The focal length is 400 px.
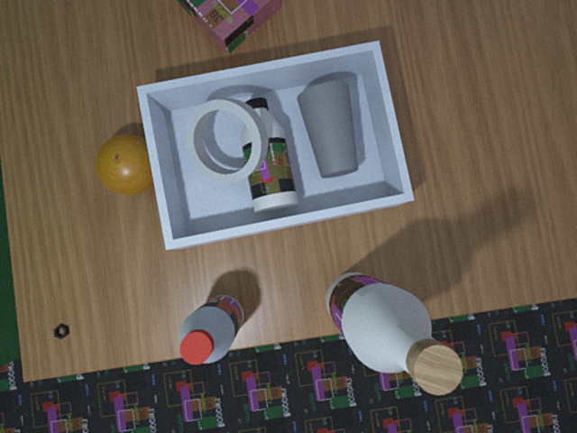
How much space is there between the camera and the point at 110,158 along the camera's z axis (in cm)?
48.6

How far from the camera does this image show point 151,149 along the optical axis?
1.586 feet

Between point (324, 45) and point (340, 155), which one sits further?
point (324, 45)

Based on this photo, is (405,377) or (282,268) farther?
(405,377)

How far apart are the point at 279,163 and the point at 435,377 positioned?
319mm

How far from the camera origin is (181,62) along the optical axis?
56.8 cm

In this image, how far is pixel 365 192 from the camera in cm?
55.6

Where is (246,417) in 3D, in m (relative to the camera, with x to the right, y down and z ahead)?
(-0.150, 0.716, 1.443)

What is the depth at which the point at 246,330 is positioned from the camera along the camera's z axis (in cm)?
54.5

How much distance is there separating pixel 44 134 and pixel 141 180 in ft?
0.588

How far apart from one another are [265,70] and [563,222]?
454 millimetres

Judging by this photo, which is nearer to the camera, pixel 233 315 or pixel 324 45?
pixel 233 315

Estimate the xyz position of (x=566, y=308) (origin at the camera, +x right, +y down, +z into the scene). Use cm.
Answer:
(101.8, 33.5, 148.1)

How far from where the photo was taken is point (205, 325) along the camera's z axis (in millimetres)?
406

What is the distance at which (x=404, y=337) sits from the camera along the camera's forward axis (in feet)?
0.937

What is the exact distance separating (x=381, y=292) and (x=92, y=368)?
411mm

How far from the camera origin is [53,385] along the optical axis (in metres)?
1.443
